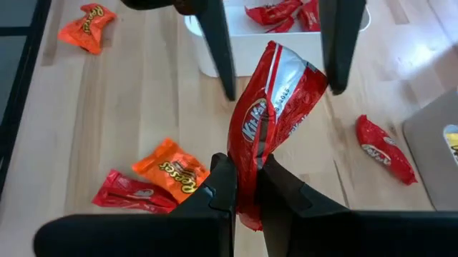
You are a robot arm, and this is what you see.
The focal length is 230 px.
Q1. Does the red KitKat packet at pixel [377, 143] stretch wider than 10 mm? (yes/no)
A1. Yes

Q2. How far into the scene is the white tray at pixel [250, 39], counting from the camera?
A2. 231 mm

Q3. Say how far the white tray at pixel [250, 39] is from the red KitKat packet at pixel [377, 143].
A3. 180 mm

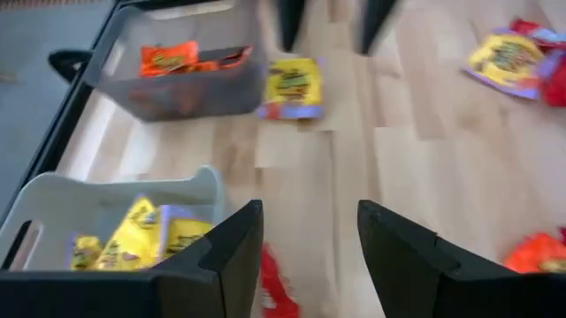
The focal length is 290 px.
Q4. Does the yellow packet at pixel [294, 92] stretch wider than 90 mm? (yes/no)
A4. No

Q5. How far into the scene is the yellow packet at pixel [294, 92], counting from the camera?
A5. 340 mm

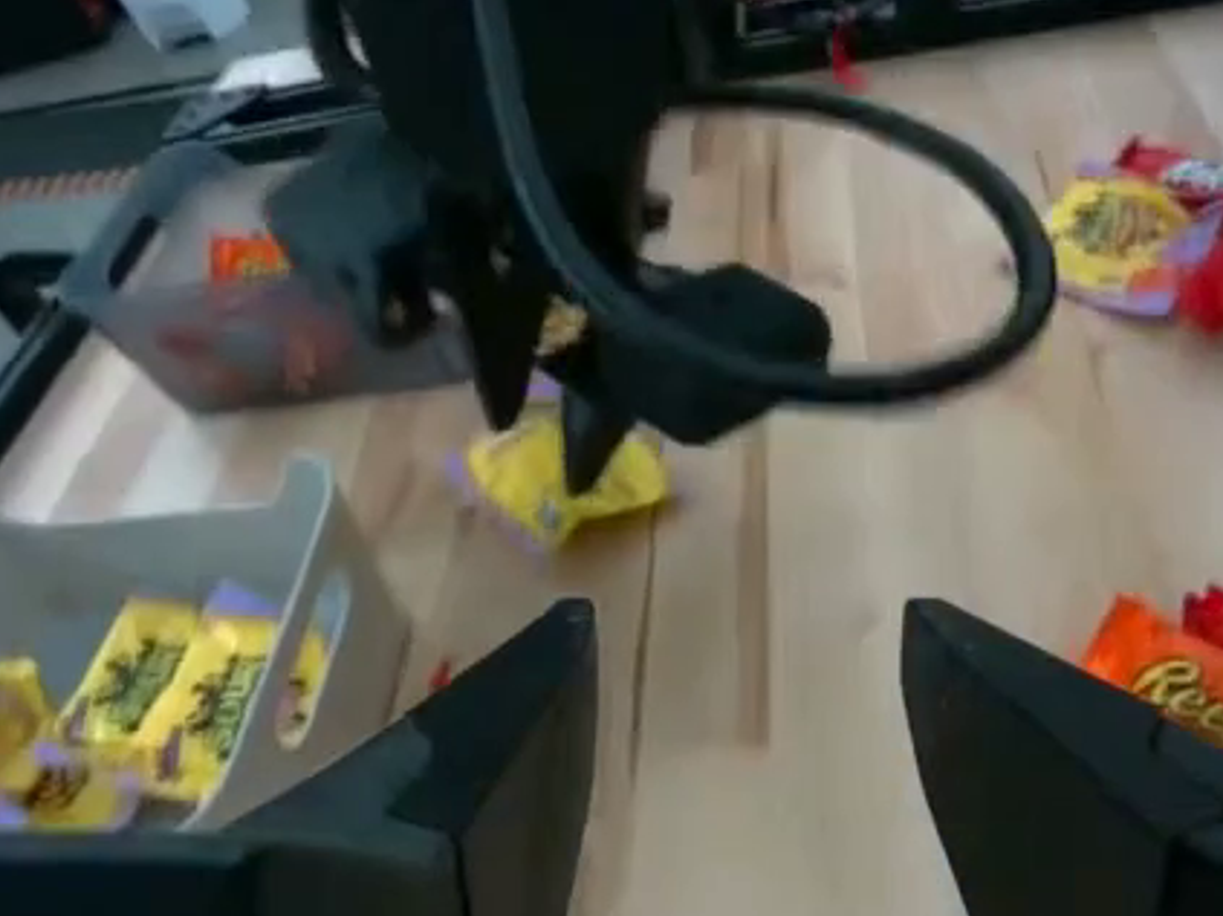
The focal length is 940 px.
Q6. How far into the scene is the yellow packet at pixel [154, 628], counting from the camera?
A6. 351 mm

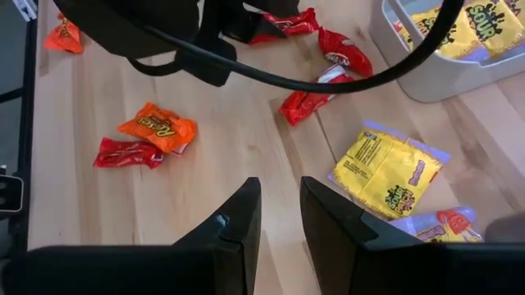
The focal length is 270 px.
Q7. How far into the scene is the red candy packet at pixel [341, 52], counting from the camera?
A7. 285 mm

